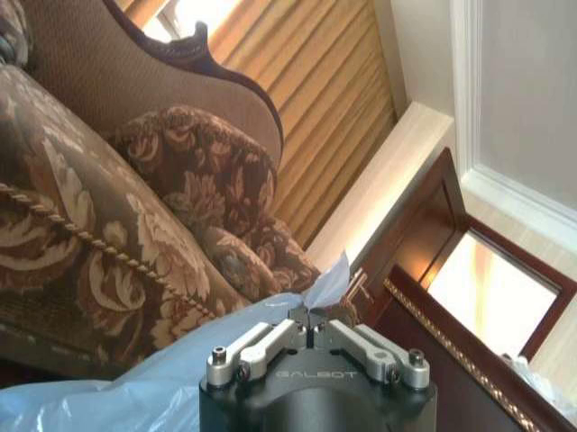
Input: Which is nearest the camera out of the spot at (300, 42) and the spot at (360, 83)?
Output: The nearer one is the spot at (300, 42).
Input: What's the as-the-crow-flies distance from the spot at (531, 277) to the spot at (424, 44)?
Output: I'd say 5.9 feet.
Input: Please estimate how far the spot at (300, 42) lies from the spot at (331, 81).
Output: About 1.5 feet.
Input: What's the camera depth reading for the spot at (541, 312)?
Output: It's 8.0 feet away.
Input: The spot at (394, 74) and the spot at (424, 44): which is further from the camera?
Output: My answer is the spot at (394, 74).
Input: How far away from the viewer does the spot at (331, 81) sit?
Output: Estimated at 8.9 feet.
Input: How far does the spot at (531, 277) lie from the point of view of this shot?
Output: Approximately 8.4 feet.
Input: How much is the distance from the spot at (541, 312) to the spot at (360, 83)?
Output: Best guess: 7.2 feet.
